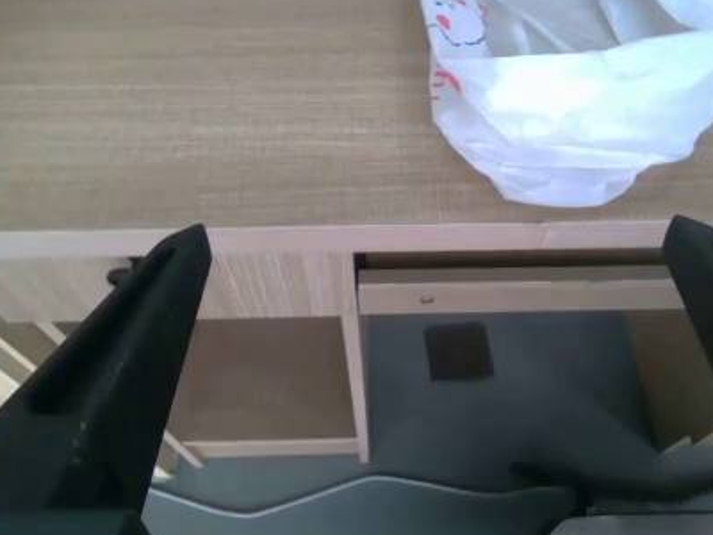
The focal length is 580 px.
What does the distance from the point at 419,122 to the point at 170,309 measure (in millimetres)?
331

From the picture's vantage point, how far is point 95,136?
1.337 ft

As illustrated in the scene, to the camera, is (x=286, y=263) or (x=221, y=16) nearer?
(x=286, y=263)

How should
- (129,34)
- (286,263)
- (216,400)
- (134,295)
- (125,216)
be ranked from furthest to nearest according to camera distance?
(216,400)
(129,34)
(286,263)
(125,216)
(134,295)

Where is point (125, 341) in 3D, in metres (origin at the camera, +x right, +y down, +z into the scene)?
(-0.036, 0.012, 0.093)

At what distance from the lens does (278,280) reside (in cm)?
44.2

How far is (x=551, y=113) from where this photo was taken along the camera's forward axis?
0.32 m

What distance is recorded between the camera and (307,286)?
0.45m

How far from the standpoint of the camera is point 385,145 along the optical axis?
1.304ft

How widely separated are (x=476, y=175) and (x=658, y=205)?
0.12m

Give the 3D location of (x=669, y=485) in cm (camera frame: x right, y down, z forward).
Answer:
(51.5, 36.0, 93.7)

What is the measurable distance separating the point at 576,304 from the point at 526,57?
252 millimetres

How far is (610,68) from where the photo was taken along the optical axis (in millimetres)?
314

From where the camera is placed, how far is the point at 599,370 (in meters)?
1.04

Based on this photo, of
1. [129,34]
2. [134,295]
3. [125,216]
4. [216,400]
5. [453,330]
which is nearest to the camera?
[134,295]

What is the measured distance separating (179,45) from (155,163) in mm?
122

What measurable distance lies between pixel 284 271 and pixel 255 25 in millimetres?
201

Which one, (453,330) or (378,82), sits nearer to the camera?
(378,82)

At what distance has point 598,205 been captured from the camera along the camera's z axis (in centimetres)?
36.6

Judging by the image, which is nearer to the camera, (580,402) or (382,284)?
(382,284)

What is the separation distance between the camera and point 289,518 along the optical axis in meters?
0.93

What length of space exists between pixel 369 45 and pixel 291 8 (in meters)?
0.08

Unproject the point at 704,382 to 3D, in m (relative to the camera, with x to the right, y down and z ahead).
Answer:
(0.512, 0.169, 0.833)
